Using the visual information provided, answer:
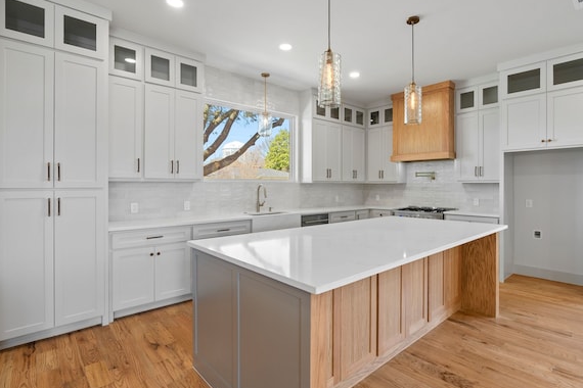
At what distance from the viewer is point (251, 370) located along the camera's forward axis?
65.7 inches

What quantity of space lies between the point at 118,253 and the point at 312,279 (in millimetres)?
2440

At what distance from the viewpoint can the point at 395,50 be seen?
3636mm

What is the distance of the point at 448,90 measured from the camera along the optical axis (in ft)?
15.3

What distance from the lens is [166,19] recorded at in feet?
9.97

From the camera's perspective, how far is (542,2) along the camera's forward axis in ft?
8.54

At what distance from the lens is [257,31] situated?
3.24m

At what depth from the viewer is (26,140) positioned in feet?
8.40

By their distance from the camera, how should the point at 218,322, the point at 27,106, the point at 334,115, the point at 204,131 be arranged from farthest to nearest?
the point at 334,115
the point at 204,131
the point at 27,106
the point at 218,322

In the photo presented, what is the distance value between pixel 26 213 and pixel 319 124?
384 centimetres

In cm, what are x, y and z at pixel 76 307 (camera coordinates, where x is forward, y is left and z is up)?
(283, 182, -96)

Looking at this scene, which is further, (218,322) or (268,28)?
(268,28)

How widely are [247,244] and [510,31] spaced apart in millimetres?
3352

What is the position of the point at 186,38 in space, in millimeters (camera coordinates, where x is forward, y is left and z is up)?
(3403, 1094, 1639)

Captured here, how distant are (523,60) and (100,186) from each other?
4.83 m

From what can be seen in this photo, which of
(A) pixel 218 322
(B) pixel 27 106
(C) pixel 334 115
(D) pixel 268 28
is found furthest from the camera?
(C) pixel 334 115

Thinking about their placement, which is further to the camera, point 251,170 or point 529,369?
point 251,170

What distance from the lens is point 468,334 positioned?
269 cm

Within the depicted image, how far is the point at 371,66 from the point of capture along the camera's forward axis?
4.17 metres

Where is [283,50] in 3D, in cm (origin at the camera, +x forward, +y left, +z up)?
(369, 8, 166)

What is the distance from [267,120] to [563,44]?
138 inches

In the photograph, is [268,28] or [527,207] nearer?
[268,28]

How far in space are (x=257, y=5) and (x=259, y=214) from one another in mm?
2389
